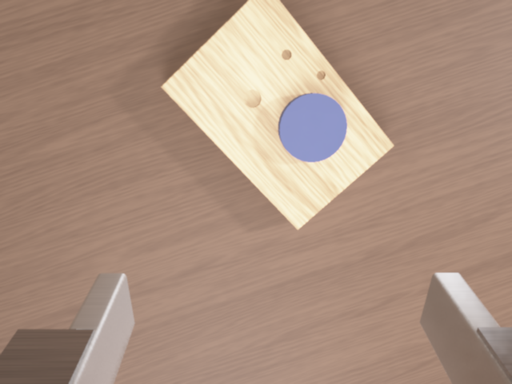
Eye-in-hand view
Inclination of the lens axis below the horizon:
73 deg
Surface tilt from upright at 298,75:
90 deg
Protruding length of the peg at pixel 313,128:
0.3 inches
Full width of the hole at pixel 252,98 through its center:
0.4 inches
